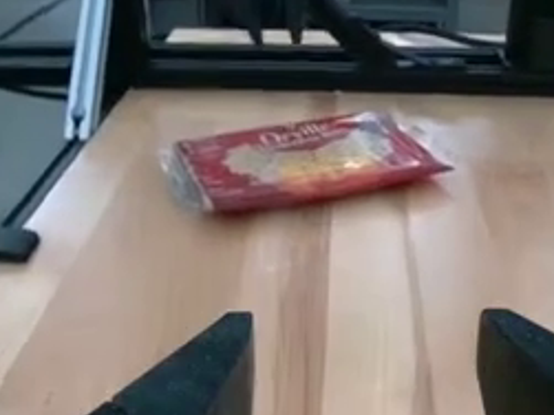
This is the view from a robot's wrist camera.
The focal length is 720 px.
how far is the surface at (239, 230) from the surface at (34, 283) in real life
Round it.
distance from the surface at (34, 283) to the surface at (239, 230) is roughly 12 cm
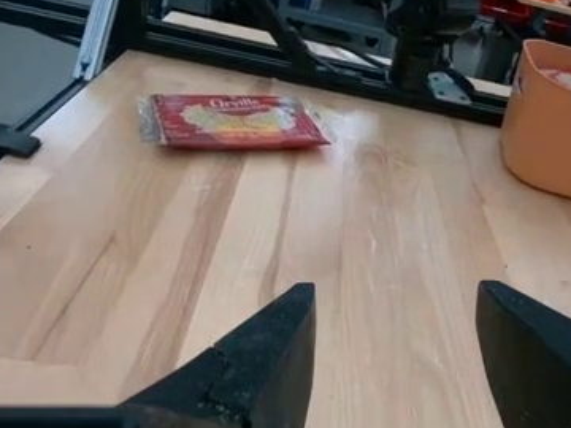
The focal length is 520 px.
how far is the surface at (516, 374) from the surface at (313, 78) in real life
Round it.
distance from the surface at (313, 78) to the surface at (516, 374) is roughly 59 cm
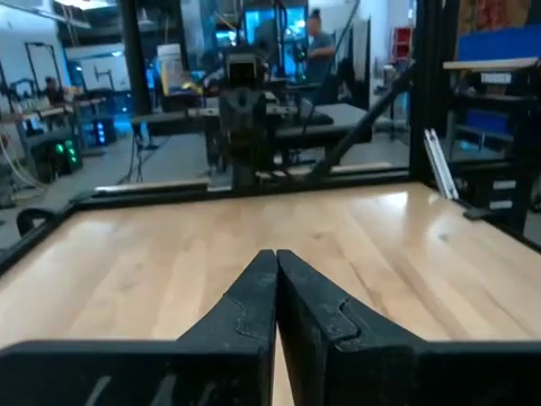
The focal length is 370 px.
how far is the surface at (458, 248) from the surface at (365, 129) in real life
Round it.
distance from the surface at (365, 129) to the surface at (458, 248) is roughly 32 cm
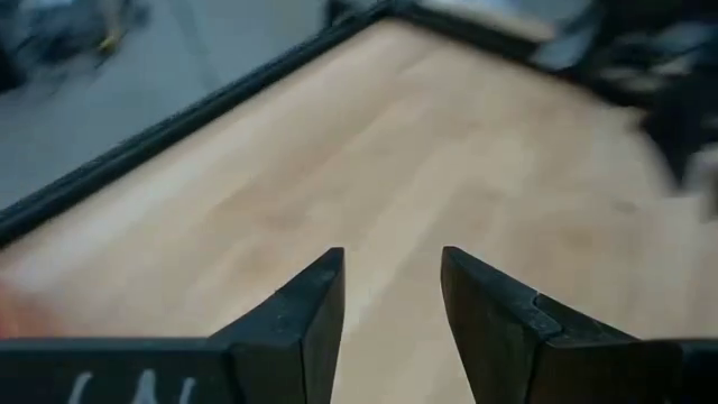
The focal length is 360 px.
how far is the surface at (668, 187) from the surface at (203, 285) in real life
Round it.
distance from the surface at (203, 285) to the surface at (668, 187) is roughly 53 cm
